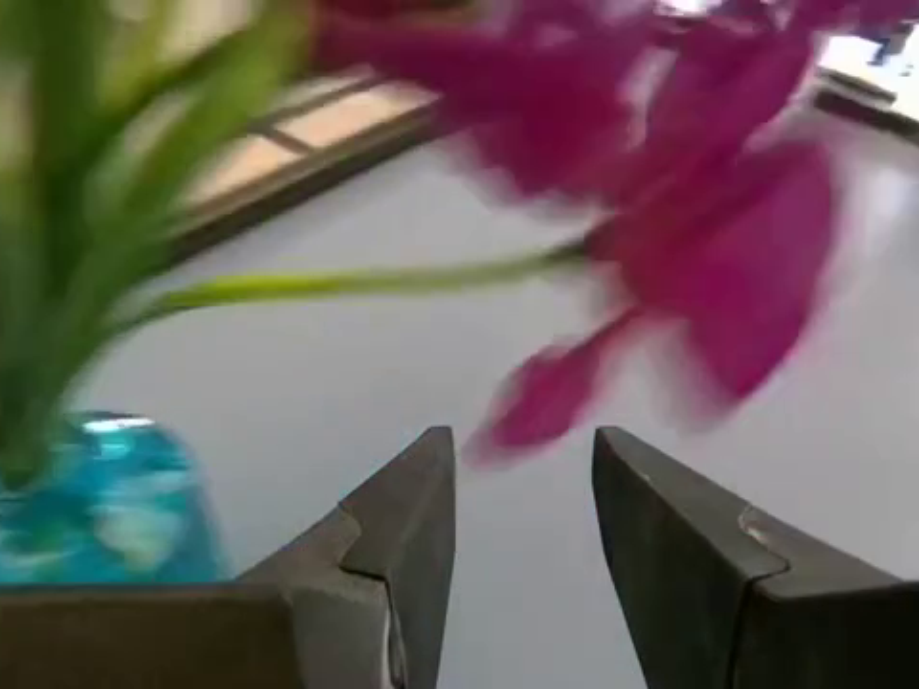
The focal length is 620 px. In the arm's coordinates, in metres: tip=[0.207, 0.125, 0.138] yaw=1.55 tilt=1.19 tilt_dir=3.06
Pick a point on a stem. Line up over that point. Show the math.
Stem: pixel (447, 278)
Going straight down, the gripper lands: below the image
Offset right in the image ~ -0.006 m
Offset up in the image ~ 0.229 m
Image right, in the arm's axes = (cos(yaw), sin(yaw)) = (cos(1.55), sin(1.55)) = (0.021, 1.000)
Image up, in the arm's axes = (-sin(yaw), cos(yaw)) = (-1.000, 0.021)
Move = offset right * image right + offset up * image up = -0.006 * (0.021, 1.000) + 0.229 * (-1.000, 0.021) = (-0.229, -0.001) m
Target = tip + move = (0.207, 0.125) + (-0.229, -0.001) = (-0.022, 0.124) m
Distance to move = sqrt((-0.229)**2 + (-0.001)**2) = 0.229 m
Already lined up (within 0.02 m)? 0.229 >= 0.02, so no
